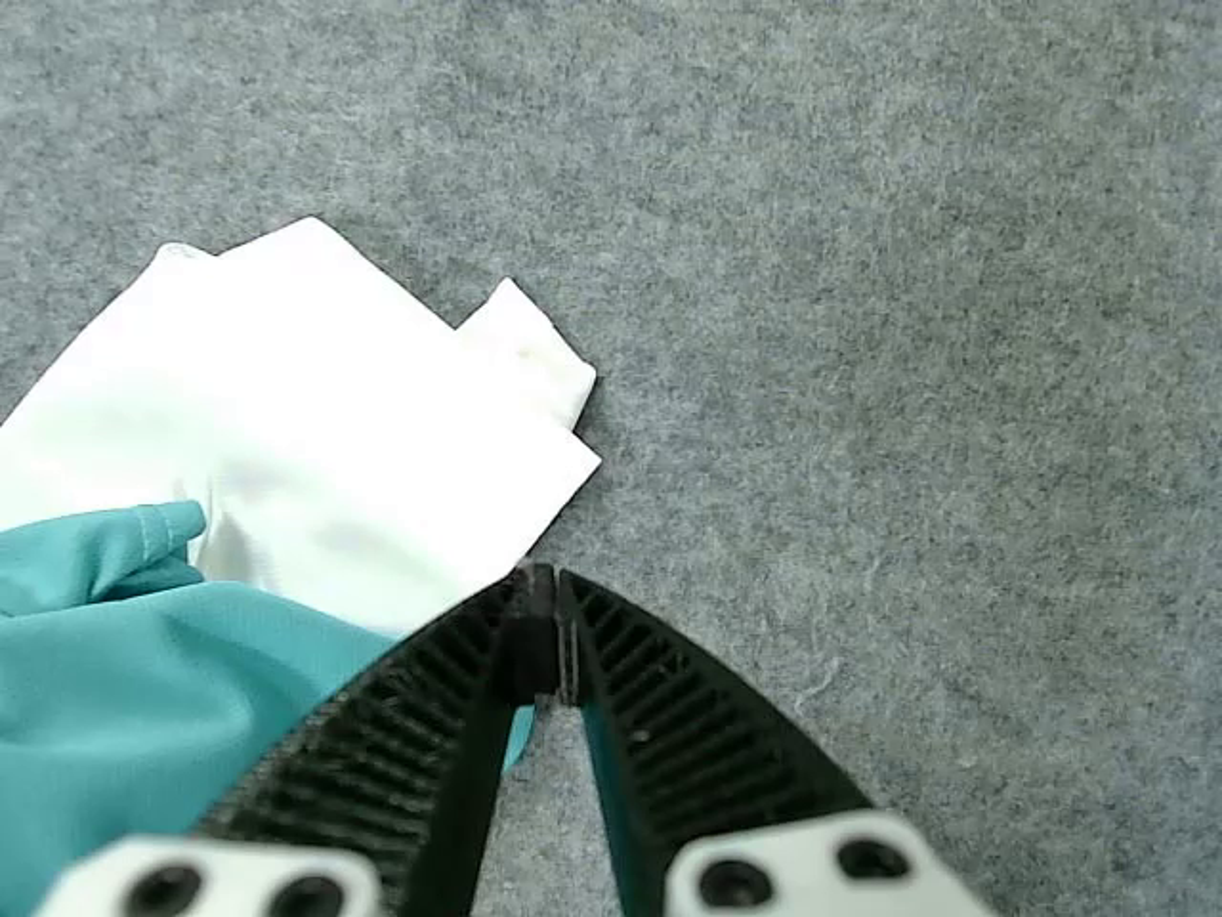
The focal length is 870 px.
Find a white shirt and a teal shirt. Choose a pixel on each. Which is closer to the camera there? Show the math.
White shirt: at (323, 442), depth ≈ 23.3 cm
Teal shirt: at (136, 669), depth ≈ 17.4 cm
Depths: 17.4 < 23.3
Closer: teal shirt
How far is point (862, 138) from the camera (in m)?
0.245
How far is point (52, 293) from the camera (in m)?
0.248
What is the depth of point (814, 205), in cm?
24.5
